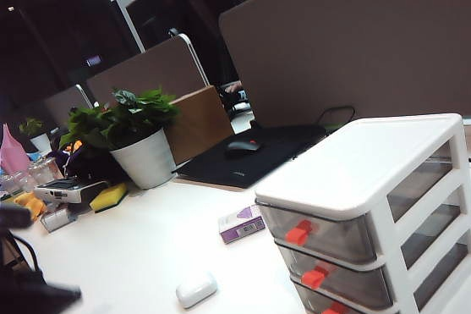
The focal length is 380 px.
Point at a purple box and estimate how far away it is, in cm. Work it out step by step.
Pixel: (242, 223)
Opposite edges: (235, 212), (245, 236)
Span in the image = √((245 - 235)² + (236 - 212)²) = 26 px
Physical span ≈ 4.6 cm
Distance from the camera = focal length × physical span / span in the image = 380 × 4.6 / 26 = 67.2 cm
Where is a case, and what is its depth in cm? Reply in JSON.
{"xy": [195, 290], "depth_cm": 51.4}
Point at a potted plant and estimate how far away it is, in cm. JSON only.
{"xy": [136, 134], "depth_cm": 102.0}
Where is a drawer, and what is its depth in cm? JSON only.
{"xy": [342, 239], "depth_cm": 30.0}
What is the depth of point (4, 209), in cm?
36.7
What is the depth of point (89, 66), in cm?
440.6
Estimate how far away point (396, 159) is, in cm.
31.4
